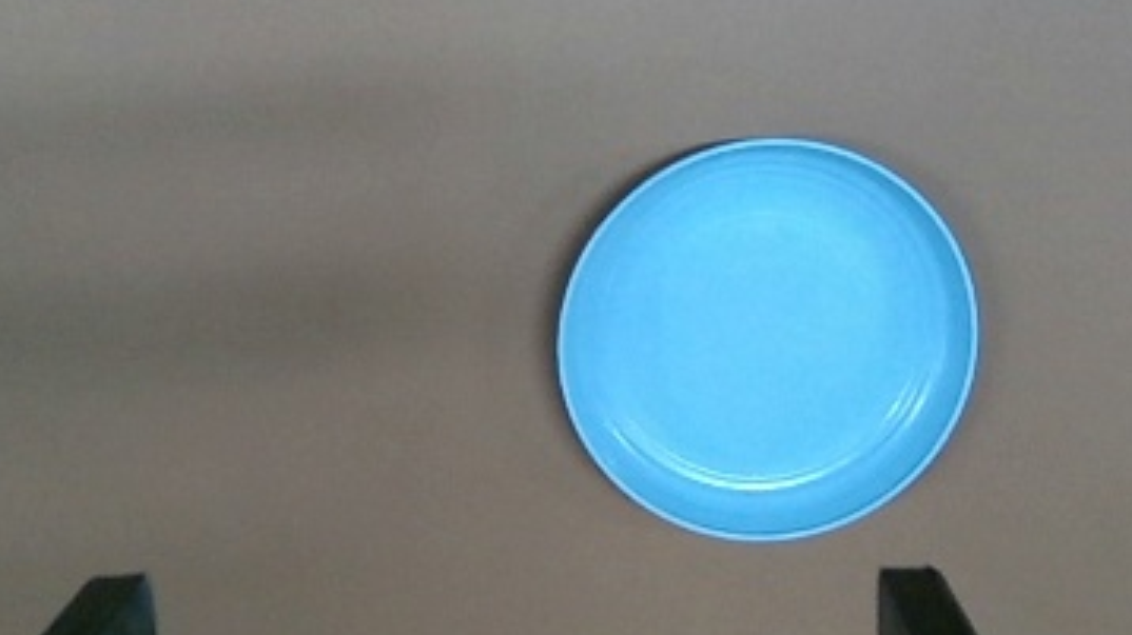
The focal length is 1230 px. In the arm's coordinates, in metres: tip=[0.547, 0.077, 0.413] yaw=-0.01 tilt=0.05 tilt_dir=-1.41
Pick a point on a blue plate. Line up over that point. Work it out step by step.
Blue plate: at (766, 336)
Going straight down, the gripper lands at: (562, 126)
Error right in the picture ≈ 0.096 m
Error up in the picture ≈ -0.104 m
Picture right, in the arm's axes = (cos(yaw), sin(yaw)) = (cos(-0.01), sin(-0.01)) = (1.000, -0.010)
Picture up, in the arm's axes = (-sin(yaw), cos(yaw)) = (0.010, 1.000)
Move = error right * picture right + error up * picture up = 0.096 * (1.000, -0.010) + (-0.104) * (0.010, 1.000) = (0.095, -0.105) m
Goal = tip + move = (0.547, 0.077) + (0.095, -0.105) = (0.642, -0.028) m
Length of the move = sqrt(0.095^2 + (-0.105)^2) = 0.142 m
Already lined up (within 0.02 m)? 0.142 >= 0.02, so no
